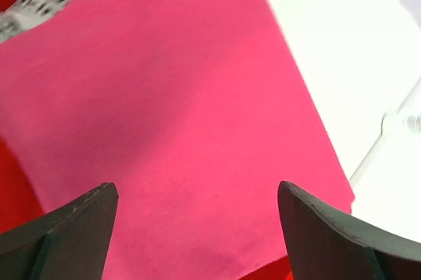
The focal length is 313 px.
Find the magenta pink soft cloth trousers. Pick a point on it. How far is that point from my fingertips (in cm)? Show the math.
Where the fingertips would meet: at (196, 190), depth ≈ 14.9 cm
Magenta pink soft cloth trousers: at (167, 142), depth ≈ 25.5 cm
Forward = object depth - fingertip depth = 25.5 - 14.9 = 10.6 cm
Right of the fingertips ≈ -2.3 cm
Down from the fingertips ≈ -2.6 cm
Straight-line distance = √(forward² + right² + down²) = √(10.6² + (-2.3)² + (-2.6)²) = 11.2 cm
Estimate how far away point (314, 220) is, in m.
0.10
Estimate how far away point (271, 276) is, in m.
0.34
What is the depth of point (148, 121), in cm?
24.9
